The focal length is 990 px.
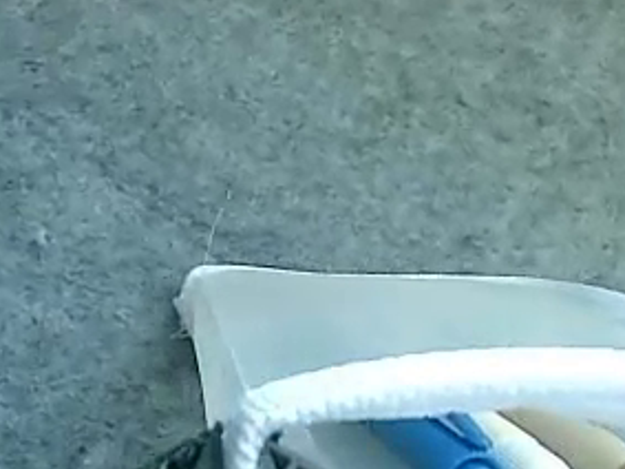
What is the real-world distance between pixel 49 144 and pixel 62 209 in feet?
0.080

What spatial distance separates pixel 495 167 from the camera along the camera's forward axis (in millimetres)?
360

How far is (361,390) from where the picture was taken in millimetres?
133

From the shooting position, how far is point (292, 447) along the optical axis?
0.130 meters

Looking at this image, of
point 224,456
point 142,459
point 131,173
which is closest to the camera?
point 224,456

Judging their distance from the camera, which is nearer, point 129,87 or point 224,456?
point 224,456

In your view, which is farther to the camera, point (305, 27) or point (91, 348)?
point (305, 27)

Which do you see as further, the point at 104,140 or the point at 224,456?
the point at 104,140

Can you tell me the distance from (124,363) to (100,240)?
44mm

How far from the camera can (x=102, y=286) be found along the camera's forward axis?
326 mm

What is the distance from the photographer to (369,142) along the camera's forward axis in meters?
0.358

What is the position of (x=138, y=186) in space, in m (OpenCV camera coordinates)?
(-0.060, -0.016, 0.341)

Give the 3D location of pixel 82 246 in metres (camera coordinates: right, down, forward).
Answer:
(-0.077, 0.004, 0.330)

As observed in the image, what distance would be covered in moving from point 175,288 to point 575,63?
0.171 m

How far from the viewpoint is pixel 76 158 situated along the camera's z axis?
342 millimetres

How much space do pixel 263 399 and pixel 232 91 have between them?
0.241 meters

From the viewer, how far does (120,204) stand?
0.337 meters

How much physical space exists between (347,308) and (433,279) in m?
0.040

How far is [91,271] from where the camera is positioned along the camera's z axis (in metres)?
0.327

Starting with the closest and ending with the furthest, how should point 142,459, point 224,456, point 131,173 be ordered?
point 224,456 < point 142,459 < point 131,173

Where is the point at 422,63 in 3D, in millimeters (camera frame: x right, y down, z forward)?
(40, -62, 372)

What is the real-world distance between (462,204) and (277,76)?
0.264 ft

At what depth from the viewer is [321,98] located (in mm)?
362
